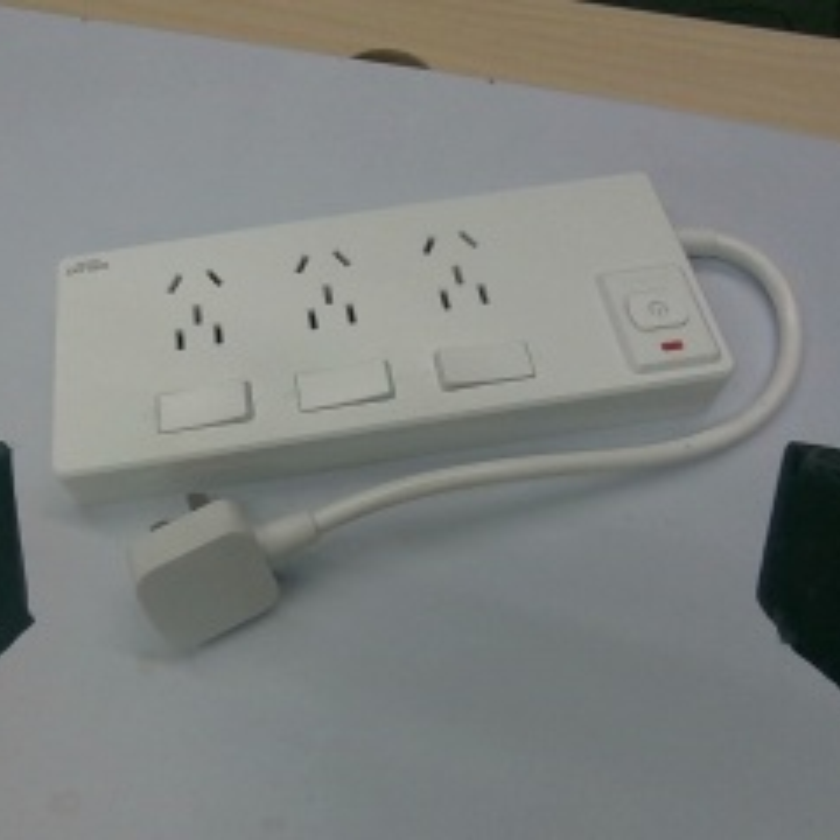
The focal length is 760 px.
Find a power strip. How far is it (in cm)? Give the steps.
Location: (491, 320)
Opposite edges: (56, 384), (696, 287)
Span in pixels = sqrt((696 - 56)^2 + (384 - 287)^2) = 647 px
Real span ≈ 20.9 cm
Depth = focal length * real span / span in pixels = 760 * 20.9 / 647 = 24.6 cm
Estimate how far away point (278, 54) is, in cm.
35.1
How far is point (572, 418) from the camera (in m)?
0.24
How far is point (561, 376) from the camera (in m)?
0.23
